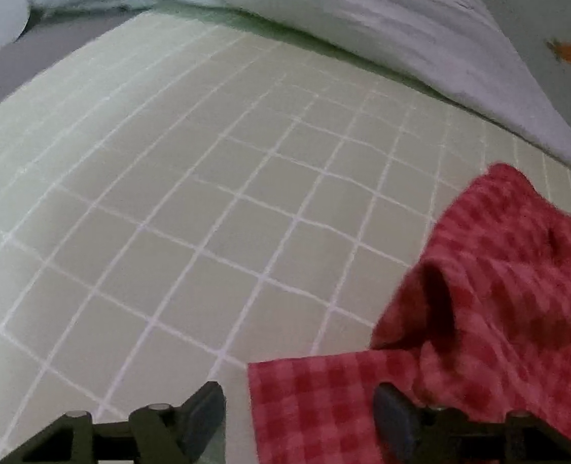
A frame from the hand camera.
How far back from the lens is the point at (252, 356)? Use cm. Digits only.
17.2

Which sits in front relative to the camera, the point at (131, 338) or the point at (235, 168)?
point at (131, 338)

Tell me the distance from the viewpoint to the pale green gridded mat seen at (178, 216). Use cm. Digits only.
22.0

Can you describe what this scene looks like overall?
A red checked cloth lies bunched up on the right side of a pale surface marked with a grid of light lines. Whitish material runs along the far edge, and dark gripper parts show at the bottom of the view.

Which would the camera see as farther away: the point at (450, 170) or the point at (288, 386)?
point at (450, 170)

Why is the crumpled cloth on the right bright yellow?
The crumpled cloth isn't yellow; it is red with a checked pattern.

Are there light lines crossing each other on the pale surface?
Yes, light lines cross to form a grid over the pale surface.

